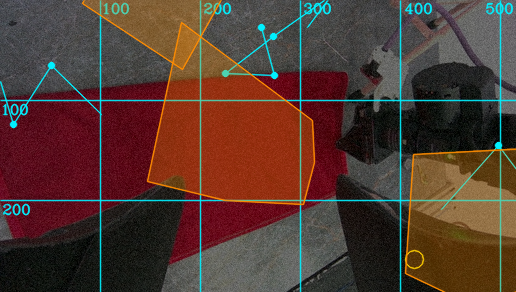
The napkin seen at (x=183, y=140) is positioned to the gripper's left.
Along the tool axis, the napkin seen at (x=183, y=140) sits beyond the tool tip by fourteen centimetres.
